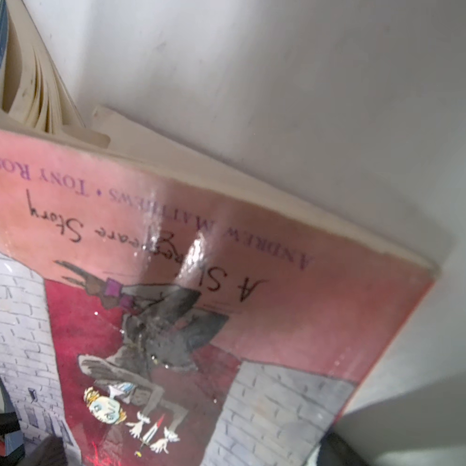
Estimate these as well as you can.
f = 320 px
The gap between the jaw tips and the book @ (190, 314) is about 1.5 in.
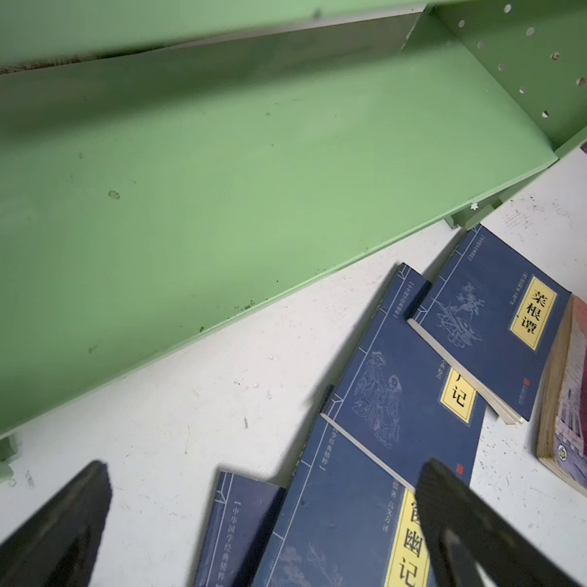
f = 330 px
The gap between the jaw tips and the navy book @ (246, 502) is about 7.2 in.
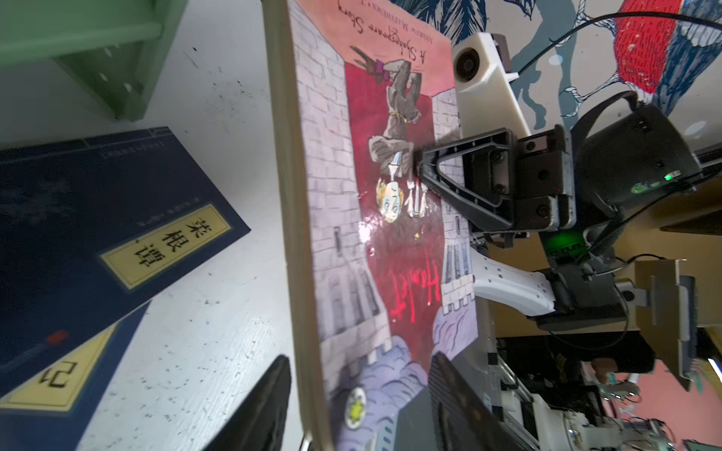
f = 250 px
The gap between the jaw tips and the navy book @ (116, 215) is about 8.7 in.
